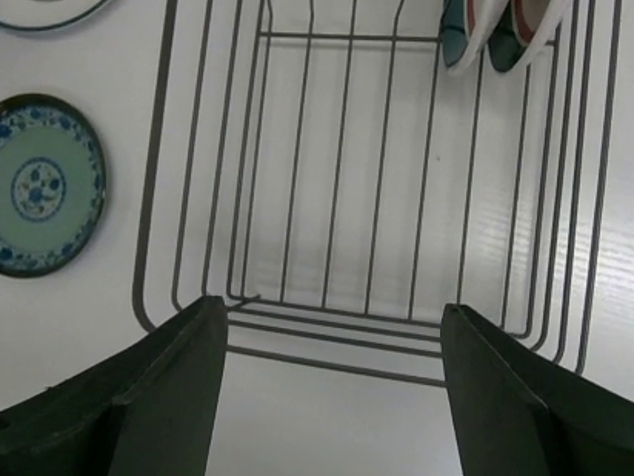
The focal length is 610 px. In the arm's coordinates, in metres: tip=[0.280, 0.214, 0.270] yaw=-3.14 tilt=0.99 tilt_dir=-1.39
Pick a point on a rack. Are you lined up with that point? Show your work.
Rack: pixel (340, 188)
Going straight down, the gripper lands at: (439, 301)
Error right in the picture: about -0.069 m
Error up in the picture: about 0.081 m
Picture right, in the arm's axes = (cos(yaw), sin(yaw)) = (cos(-3.14), sin(-3.14)) = (-1.000, -0.002)
Picture up, in the arm's axes = (-sin(yaw), cos(yaw)) = (0.002, -1.000)
Move = error right * picture right + error up * picture up = -0.069 * (-1.000, -0.002) + 0.081 * (0.002, -1.000) = (0.069, -0.081) m
New position = tip + move = (0.280, 0.214) + (0.069, -0.081) = (0.349, 0.133) m
Distance to move = sqrt(0.069^2 + (-0.081)^2) = 0.106 m
Lined up (within 0.02 m)? 0.106 >= 0.02, so no
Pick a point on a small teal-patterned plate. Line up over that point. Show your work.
Small teal-patterned plate: pixel (30, 173)
Going straight down, the gripper lands at: (439, 301)
Error right in the picture: about -0.336 m
Error up in the picture: about 0.108 m
Picture right, in the arm's axes = (cos(yaw), sin(yaw)) = (cos(-3.14), sin(-3.14)) = (-1.000, -0.002)
Picture up, in the arm's axes = (-sin(yaw), cos(yaw)) = (0.002, -1.000)
Move = error right * picture right + error up * picture up = -0.336 * (-1.000, -0.002) + 0.108 * (0.002, -1.000) = (0.336, -0.107) m
New position = tip + move = (0.280, 0.214) + (0.336, -0.107) = (0.616, 0.107) m
Distance to move = sqrt(0.336^2 + (-0.107)^2) = 0.353 m
Lined up before the move (within 0.02 m)? 0.353 >= 0.02, so no
